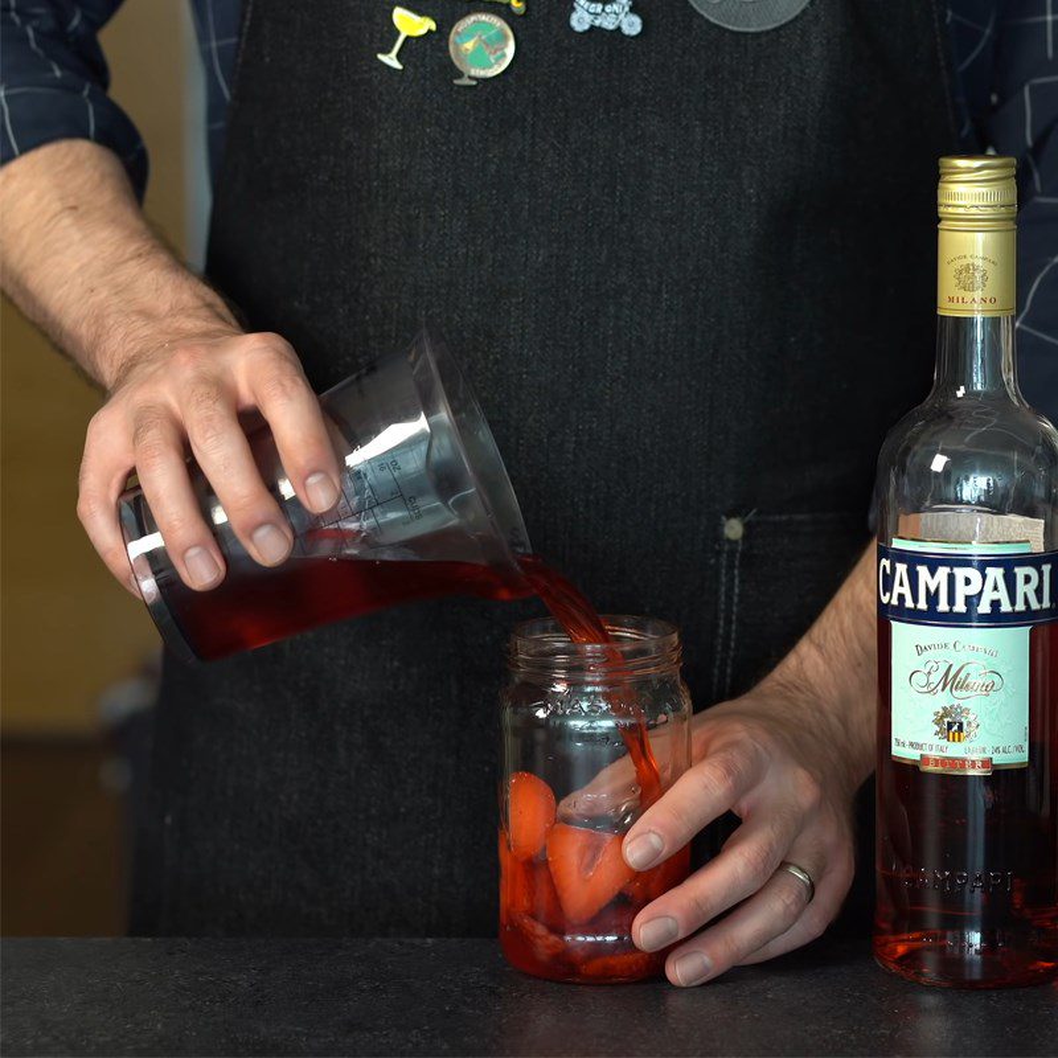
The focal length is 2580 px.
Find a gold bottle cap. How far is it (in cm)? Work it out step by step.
Position in the image: (977, 187)
Edge pixels: (938, 187), (1016, 185)
Size in pixels = √((1016 − 938)² + (187 − 185)²) = 78 px
Actual size ≈ 2.7 cm
Distance from the camera = focal length × actual size ÷ size in pixels = 2580 × 2.7 ÷ 78 = 89.3 cm
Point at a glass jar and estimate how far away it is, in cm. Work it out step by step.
Position in the image: (586, 794)
Edge pixels: (568, 979), (605, 619)
Size in pixels = √((605 − 568)² + (979 − 619)²) = 362 px
Actual size ≈ 13.5 cm
Distance from the camera = focal length × actual size ÷ size in pixels = 2580 × 13.5 ÷ 362 = 96.2 cm
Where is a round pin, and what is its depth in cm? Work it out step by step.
Position in the image: (480, 46)
Edge pixels: (463, 83), (495, 15)
Size in pixels = √((495 − 463)² + (83 − 15)²) = 75 px
Actual size ≈ 3.4 cm
Distance from the camera = focal length × actual size ÷ size in pixels = 2580 × 3.4 ÷ 75 = 117.0 cm
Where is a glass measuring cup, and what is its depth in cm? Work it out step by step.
Position in the image: (373, 527)
Edge pixels: (155, 618), (492, 447)
Size in pixels = √((492 − 155)² + (618 − 447)²) = 378 px
Actual size ≈ 14.1 cm
Distance from the camera = focal length × actual size ÷ size in pixels = 2580 × 14.1 ÷ 378 = 96.2 cm
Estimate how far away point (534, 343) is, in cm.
117.9
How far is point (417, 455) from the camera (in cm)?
94.1
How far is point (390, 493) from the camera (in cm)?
94.4
